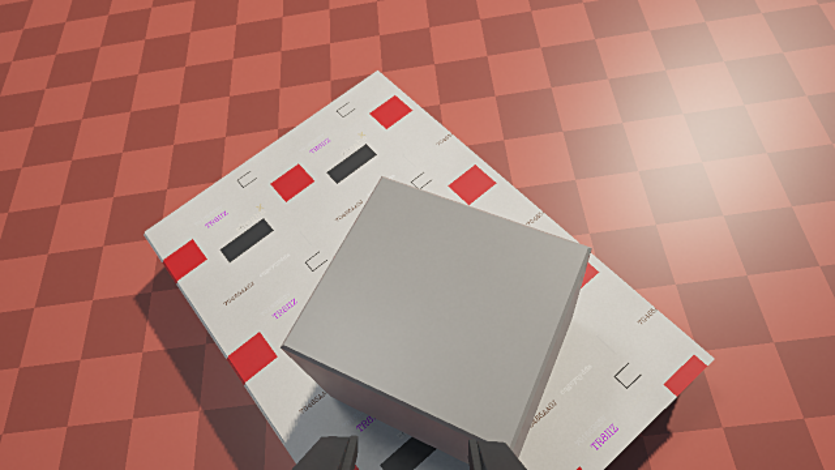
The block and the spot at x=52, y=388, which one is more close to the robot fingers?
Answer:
the block
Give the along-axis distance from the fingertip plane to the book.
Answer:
4.2 inches
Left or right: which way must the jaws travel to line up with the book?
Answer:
left
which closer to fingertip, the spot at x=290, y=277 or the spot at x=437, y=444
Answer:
the spot at x=437, y=444
